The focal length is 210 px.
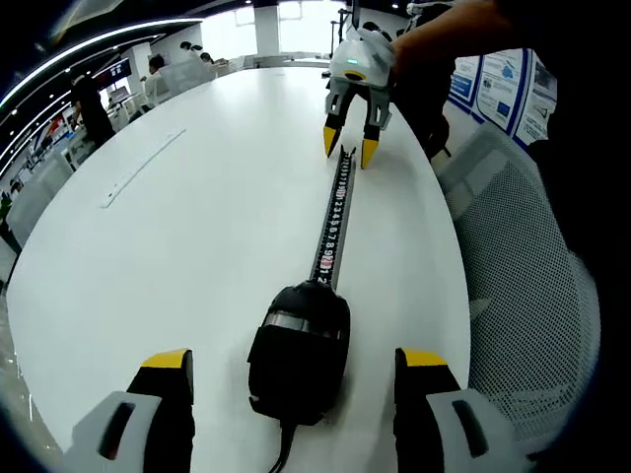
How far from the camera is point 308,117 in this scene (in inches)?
16.25

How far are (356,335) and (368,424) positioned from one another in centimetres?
8.2

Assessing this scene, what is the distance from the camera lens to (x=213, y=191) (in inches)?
10.54

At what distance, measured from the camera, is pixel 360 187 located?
0.267 meters

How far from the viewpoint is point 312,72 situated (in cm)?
89.8

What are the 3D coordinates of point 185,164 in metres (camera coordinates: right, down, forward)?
(-0.223, -0.160, 0.319)

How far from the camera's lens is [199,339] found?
6.30 inches

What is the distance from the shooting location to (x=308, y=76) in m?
0.797

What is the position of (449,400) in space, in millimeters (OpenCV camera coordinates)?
(55, 58, 50)

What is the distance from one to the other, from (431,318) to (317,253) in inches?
5.22

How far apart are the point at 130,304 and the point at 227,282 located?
0.131 m

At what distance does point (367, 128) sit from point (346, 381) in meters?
0.309

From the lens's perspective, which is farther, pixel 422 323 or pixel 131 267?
pixel 131 267

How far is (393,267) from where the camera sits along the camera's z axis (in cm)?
20.0

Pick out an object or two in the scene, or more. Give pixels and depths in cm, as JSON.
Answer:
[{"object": "case", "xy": [299, 340], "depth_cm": 9.0}]

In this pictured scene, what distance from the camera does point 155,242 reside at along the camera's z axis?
0.722 ft

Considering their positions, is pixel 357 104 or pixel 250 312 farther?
pixel 357 104

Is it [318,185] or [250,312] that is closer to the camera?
[250,312]
